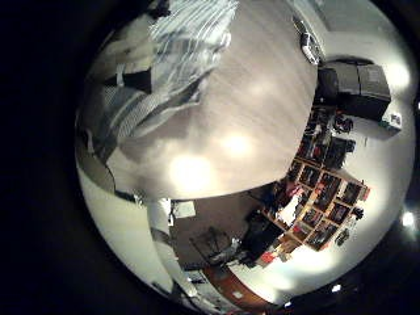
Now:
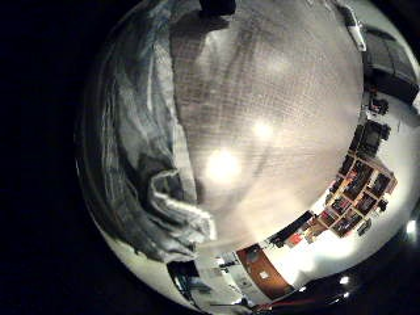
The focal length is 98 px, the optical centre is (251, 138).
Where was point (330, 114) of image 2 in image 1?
[269, 74]
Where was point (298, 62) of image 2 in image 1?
[252, 49]
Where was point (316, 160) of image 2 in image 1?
[264, 96]
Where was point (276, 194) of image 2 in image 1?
[239, 95]
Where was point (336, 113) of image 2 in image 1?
[275, 78]
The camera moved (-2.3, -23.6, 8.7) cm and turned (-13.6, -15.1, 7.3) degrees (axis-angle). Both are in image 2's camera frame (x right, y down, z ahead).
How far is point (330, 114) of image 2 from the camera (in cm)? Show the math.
In image 1: (269, 74)
Lens distortion: too large to triangulate
Depth by eye ≈ 11.5 cm
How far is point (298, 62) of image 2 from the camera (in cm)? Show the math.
In image 1: (252, 49)
Lens distortion: too large to triangulate
Depth by eye ≈ 6.4 cm
